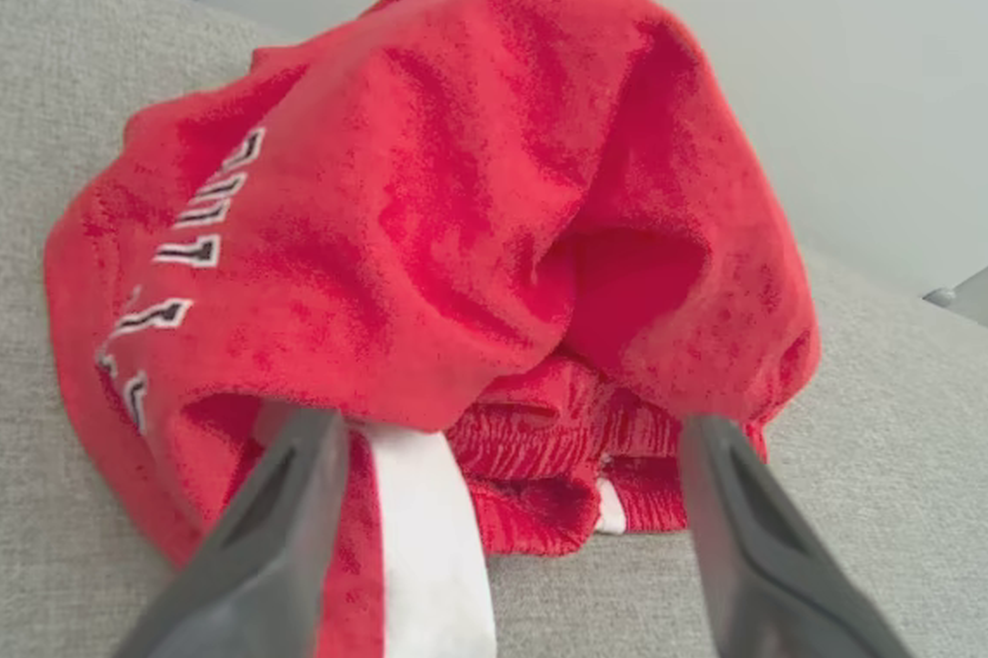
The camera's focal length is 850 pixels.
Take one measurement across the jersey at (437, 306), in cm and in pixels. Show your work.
Actual size ≈ 12.7 cm
Endpoints: (161, 549), (709, 69)
Size in pixels = √((709 − 161)² + (549 − 69)²) = 728 px
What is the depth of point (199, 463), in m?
0.125
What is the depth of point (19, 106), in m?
0.205
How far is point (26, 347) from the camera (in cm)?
16.9
